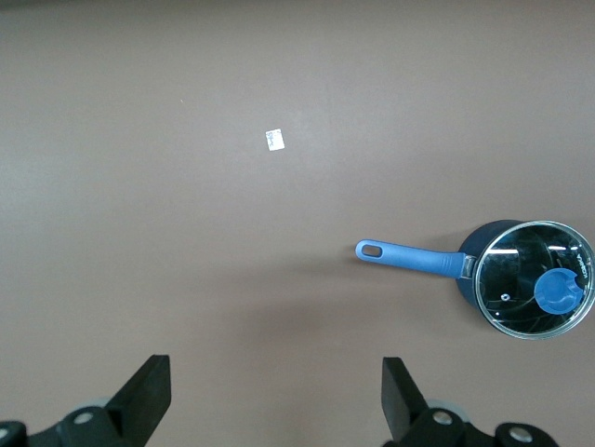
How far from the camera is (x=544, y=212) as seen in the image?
1.900 feet

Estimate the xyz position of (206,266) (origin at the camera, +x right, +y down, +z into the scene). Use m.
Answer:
(-0.157, 0.066, 0.605)

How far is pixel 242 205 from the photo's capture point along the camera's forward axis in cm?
59.1

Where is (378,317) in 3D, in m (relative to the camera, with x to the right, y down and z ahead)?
(0.132, 0.151, 0.607)

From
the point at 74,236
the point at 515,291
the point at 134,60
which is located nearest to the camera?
the point at 515,291

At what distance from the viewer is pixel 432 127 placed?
0.568 metres

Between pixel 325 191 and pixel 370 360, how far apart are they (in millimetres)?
299

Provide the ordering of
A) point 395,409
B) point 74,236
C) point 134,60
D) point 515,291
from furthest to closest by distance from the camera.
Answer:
point 74,236, point 134,60, point 515,291, point 395,409

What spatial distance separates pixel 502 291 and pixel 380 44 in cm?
41.6

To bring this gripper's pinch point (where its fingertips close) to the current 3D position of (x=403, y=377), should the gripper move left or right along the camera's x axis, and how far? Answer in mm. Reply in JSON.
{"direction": "right", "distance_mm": 47}

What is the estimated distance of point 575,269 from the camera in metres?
0.519

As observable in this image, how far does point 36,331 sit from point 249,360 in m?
0.379

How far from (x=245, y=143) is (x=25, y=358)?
1.787 feet

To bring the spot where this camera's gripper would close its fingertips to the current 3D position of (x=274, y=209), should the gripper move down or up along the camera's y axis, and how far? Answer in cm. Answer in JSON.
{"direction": "up", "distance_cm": 9.1}

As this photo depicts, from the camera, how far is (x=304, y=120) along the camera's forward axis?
0.572 meters

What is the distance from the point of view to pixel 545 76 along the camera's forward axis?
55.3 cm

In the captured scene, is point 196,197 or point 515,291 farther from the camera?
point 196,197

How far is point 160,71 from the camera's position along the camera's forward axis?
22.37 inches

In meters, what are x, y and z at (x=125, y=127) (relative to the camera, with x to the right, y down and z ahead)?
(-0.284, -0.163, 0.581)

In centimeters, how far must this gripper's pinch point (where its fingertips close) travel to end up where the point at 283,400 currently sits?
52.4

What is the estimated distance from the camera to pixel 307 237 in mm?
595

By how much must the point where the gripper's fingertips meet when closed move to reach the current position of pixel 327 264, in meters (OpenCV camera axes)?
(0.056, 0.000, 0.435)

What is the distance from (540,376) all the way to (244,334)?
51.4 centimetres

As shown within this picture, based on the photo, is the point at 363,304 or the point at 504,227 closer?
the point at 504,227

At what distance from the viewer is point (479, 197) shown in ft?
1.901

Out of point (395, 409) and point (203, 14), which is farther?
point (203, 14)

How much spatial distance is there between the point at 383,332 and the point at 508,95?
42.9 centimetres
